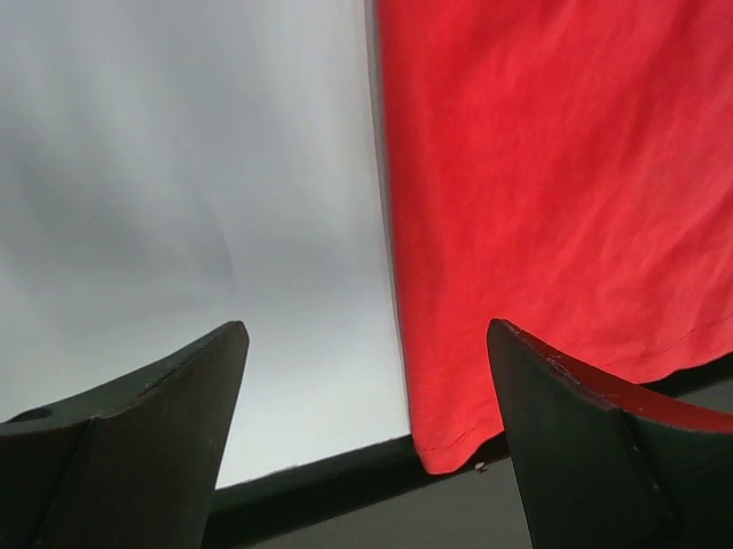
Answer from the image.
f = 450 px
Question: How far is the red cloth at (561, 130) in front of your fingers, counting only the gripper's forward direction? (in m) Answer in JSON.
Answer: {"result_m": 0.082}

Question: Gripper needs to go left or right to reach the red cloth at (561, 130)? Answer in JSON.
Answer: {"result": "right"}

